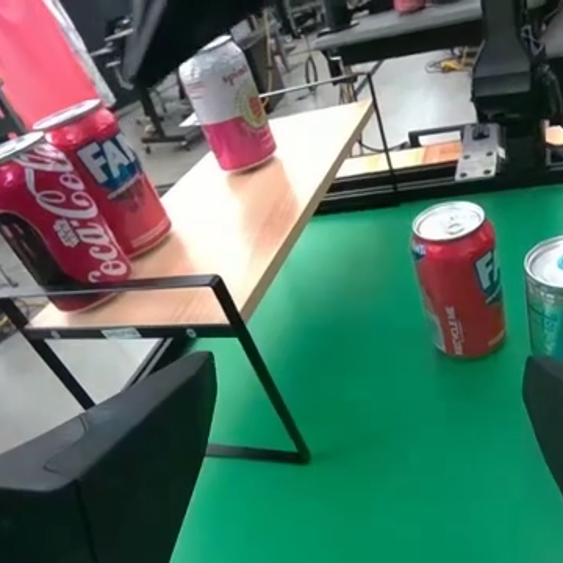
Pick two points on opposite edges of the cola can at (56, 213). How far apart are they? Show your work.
True span ≈ 6.4 cm
Endpoints: (8, 243), (90, 194)
Apparent span = √((90 − 8)² + (243 − 194)²) = 96 px
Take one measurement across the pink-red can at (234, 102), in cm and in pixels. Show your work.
True span ≈ 6.3 cm
Endpoints: (199, 118), (257, 92)
Apparent span = √((257 − 199)² + (118 − 92)²) = 64 px
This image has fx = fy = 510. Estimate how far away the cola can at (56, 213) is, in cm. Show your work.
Distance = focal length × true span ÷ apparent span = 510 × 6.4 ÷ 96 = 34.0 cm
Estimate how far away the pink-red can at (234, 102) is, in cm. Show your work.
Distance = focal length × true span ÷ apparent span = 510 × 6.3 ÷ 64 = 50.2 cm
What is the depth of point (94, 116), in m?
0.38
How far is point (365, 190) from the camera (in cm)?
72.6
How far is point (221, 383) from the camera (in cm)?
50.6
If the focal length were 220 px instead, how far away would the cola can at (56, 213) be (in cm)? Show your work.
Distance = focal length × true span ÷ apparent span = 220 × 6.4 ÷ 96 = 14.7 cm
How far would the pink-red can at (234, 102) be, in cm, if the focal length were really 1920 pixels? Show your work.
Distance = focal length × true span ÷ apparent span = 1920 × 6.3 ÷ 64 = 189.0 cm
